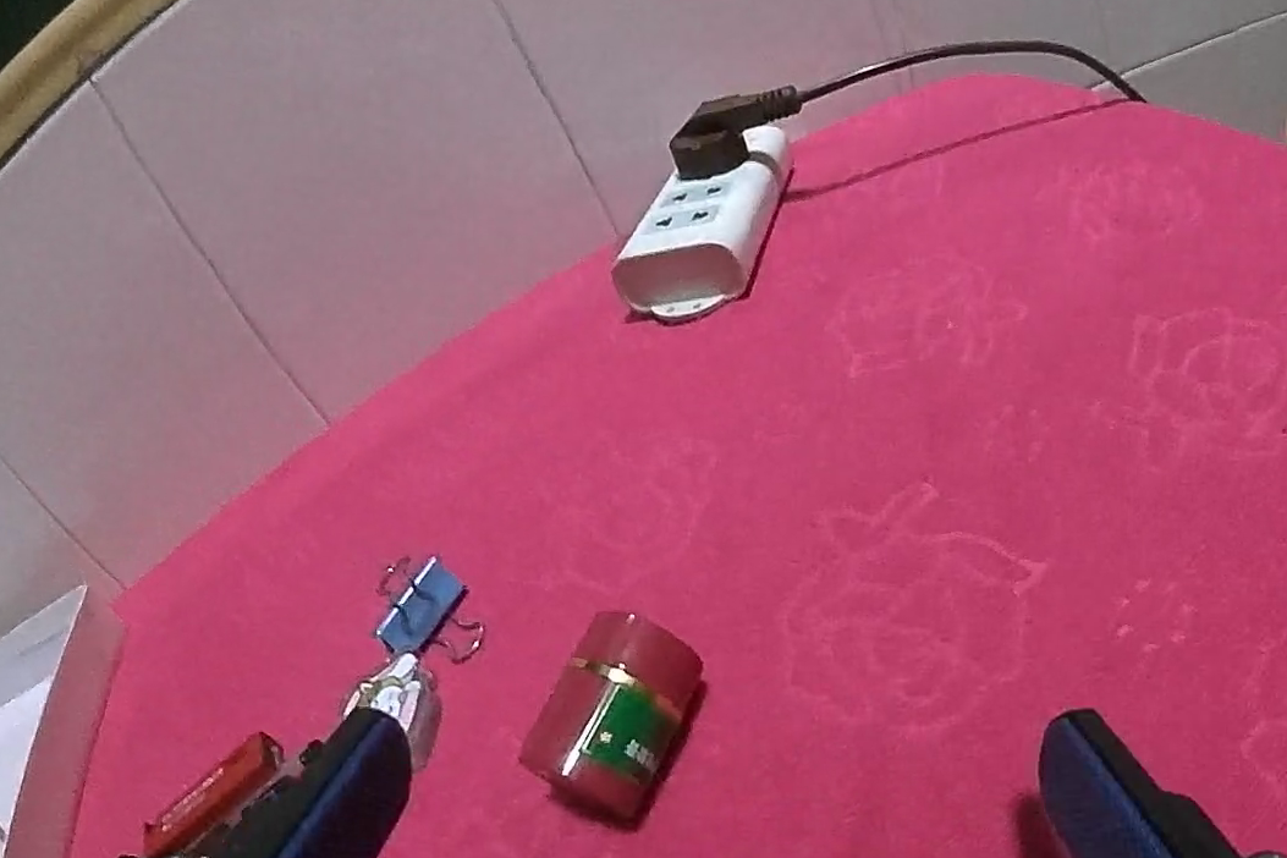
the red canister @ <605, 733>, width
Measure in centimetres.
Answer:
Approx. 2.8 centimetres.
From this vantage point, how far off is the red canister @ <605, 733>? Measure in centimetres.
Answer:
Approx. 14.4 centimetres.
